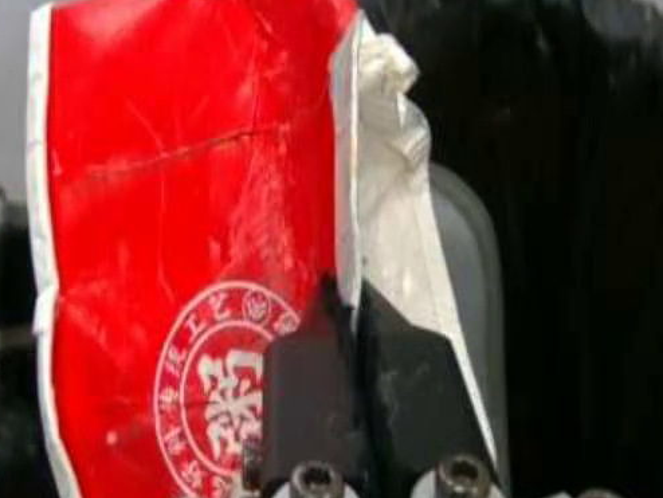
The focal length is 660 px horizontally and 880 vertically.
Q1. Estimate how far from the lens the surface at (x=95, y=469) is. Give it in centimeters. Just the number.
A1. 14.6

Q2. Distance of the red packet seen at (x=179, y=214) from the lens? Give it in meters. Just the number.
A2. 0.156

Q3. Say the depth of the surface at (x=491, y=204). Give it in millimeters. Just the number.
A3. 257

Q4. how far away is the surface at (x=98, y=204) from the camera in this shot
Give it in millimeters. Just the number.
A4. 157

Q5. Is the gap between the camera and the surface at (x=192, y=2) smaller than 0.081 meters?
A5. no

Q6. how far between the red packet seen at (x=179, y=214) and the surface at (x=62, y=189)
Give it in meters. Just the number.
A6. 0.030

